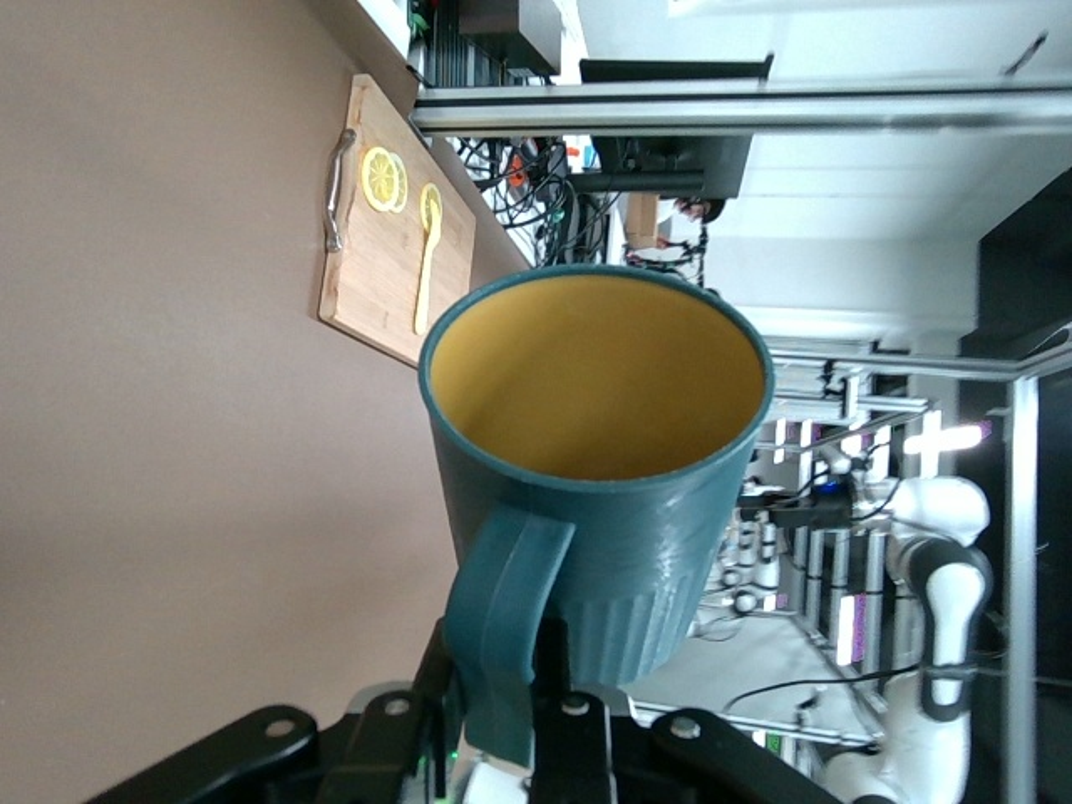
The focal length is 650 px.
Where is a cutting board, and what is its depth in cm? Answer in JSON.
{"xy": [371, 277], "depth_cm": 63.4}
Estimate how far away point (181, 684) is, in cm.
44.2
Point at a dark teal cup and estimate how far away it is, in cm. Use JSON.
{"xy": [597, 394], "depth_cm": 19.0}
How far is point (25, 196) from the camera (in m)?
0.318
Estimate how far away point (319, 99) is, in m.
0.555
